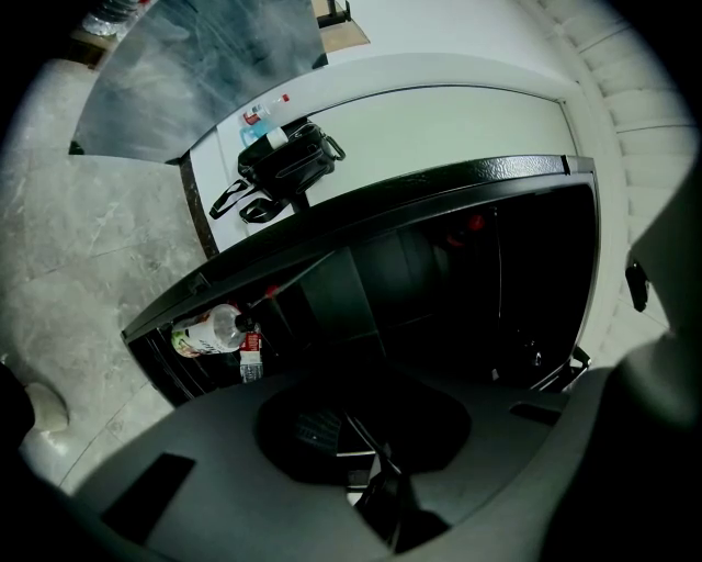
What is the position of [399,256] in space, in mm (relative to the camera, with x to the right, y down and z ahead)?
(125, -64, 433)

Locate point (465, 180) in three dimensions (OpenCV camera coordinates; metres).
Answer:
(0.081, -0.072, 0.096)

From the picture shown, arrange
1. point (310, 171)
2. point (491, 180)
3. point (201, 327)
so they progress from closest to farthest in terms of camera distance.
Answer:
point (491, 180) → point (201, 327) → point (310, 171)

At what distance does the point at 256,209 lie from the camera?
21.06 inches

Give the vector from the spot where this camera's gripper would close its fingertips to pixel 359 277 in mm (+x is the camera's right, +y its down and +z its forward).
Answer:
(8, -62, 345)

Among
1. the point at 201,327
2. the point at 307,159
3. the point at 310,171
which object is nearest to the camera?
the point at 201,327

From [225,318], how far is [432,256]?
492 millimetres

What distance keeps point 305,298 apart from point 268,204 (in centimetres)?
40.8

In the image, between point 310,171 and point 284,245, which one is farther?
point 310,171

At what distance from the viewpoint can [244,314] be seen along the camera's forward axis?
24.5 cm

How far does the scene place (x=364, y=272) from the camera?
45.1 cm

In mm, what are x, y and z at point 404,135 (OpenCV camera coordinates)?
(238, -678, 611)

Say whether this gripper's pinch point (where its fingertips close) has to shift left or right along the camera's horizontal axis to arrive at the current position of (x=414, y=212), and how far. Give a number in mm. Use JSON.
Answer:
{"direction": "right", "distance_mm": 34}

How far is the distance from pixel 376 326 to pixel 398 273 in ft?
0.583

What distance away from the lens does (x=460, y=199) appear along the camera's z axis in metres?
0.102

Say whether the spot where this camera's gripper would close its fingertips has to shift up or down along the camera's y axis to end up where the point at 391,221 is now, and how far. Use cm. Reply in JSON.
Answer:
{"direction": "up", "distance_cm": 9.4}

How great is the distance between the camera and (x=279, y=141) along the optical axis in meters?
0.423

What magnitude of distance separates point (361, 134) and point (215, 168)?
2.183 feet

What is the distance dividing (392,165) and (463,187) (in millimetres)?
731

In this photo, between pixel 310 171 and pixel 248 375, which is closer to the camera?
pixel 248 375

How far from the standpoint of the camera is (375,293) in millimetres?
469

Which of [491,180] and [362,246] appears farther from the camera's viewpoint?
[362,246]

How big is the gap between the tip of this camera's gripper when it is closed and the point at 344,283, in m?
0.357

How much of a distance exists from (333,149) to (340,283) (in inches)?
20.03

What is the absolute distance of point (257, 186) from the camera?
1.623ft

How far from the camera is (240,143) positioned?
0.482 metres

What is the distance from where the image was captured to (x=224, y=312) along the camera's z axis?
24.2 cm
